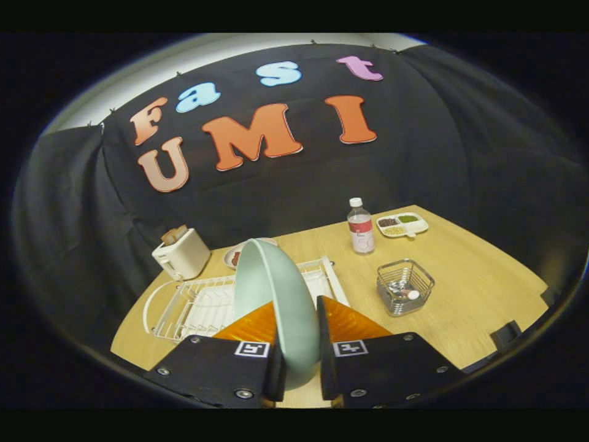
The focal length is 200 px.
Prompt: In this photo, does the dish rack located at (192, 304) lie less than 28 cm from the point the shot was taken from?
Response: No

Prompt: So is the small dish located at (231, 253) further from the camera than 200 cm, would you say?
Response: No

Prompt: How much distance separates the camera from the spot at pixel (140, 252)? [centimetres] Number only.
Response: 80.5

Prompt: If you stretched a string from the small dish located at (231, 253) straight to the dish rack located at (192, 304), how long would it be? [centimetres] Number only.
Response: 25.7

Prompt: Where along the depth axis is the spot at pixel (423, 129), counting from the camera? [centimetres] Number only.
Response: 60.0

Prompt: Is the spot at pixel (237, 187) nearer the camera than the spot at pixel (324, 275), or is it the reverse?
Response: spot at pixel (324, 275)

Prompt: Need to know if the spot at pixel (190, 341) is further from the camera than the spot at pixel (154, 198).
Response: No

